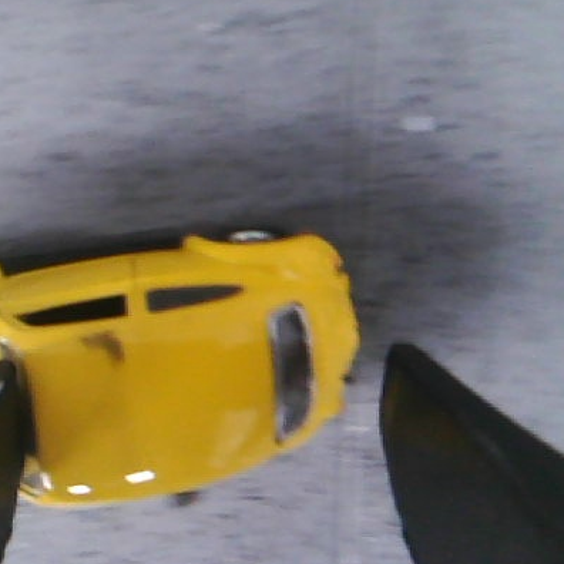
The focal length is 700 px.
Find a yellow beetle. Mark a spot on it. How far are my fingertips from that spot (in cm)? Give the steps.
Where the fingertips would meet: at (215, 408), depth ≈ 11.7 cm
Yellow beetle: at (184, 363), depth ≈ 11.5 cm
Forward = object depth - fingertip depth = 11.5 - 11.7 = -0.2 cm
Right of the fingertips ≈ -0.5 cm
Down from the fingertips ≈ -0.8 cm
Distance = √(forward² + right² + down²) = √((-0.2)² + (-0.5)² + (-0.8)²) = 1.0 cm
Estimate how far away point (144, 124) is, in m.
0.151
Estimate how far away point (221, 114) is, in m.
0.153
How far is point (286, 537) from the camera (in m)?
0.173
